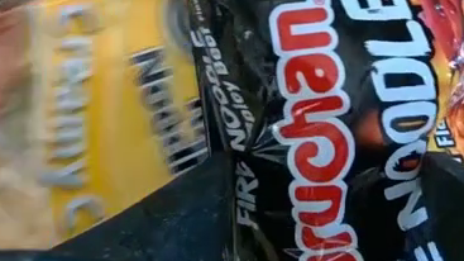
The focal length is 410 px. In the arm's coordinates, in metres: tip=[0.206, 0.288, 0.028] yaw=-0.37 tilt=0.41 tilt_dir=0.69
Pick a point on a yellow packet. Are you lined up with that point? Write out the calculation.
Yellow packet: pixel (20, 118)
Going straight down, the gripper lands at: (326, 166)
Gap right in the picture ≈ -0.075 m
Gap up in the picture ≈ 0.014 m
Picture right, in the arm's axes = (cos(yaw), sin(yaw)) = (cos(-0.37), sin(-0.37)) = (0.932, -0.362)
Picture up, in the arm's axes = (-sin(yaw), cos(yaw)) = (0.362, 0.932)
Move = gap right × picture right + gap up × picture up = -0.075 × (0.932, -0.362) + 0.014 × (0.362, 0.932) = (-0.065, 0.040) m
Target = tip + move = (0.206, 0.288) + (-0.065, 0.040) = (0.141, 0.328) m
Distance to move = √((-0.065)² + 0.040²) = 0.076 m
Lined up (within 0.02 m)? 0.076 ≥ 0.02, so no
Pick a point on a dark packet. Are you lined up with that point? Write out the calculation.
Dark packet: pixel (373, 104)
Going straight down, the gripper lands at: (326, 166)
Gap right in the picture ≈ 0.005 m
Gap up in the picture ≈ 0.017 m
Picture right, in the arm's axes = (cos(yaw), sin(yaw)) = (cos(-0.37), sin(-0.37)) = (0.932, -0.362)
Picture up, in the arm's axes = (-sin(yaw), cos(yaw)) = (0.362, 0.932)
Move = gap right × picture right + gap up × picture up = 0.005 × (0.932, -0.362) + 0.017 × (0.362, 0.932) = (0.011, 0.014) m
Target = tip + move = (0.206, 0.288) + (0.011, 0.014) = (0.217, 0.302) m
Distance to move = √(0.011² + 0.014²) = 0.018 m
Lined up (within 0.02 m)? 0.018 < 0.02, so yes
